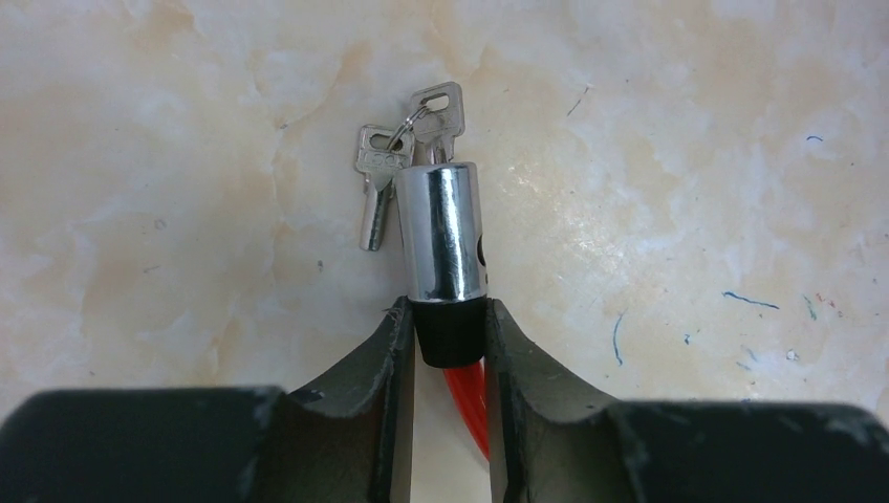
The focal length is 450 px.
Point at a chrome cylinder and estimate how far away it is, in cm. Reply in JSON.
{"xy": [436, 189], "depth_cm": 12.9}
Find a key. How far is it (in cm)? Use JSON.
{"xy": [377, 162], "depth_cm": 15.0}
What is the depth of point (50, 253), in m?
0.139
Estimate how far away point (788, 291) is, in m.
0.172
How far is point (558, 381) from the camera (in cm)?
8.1
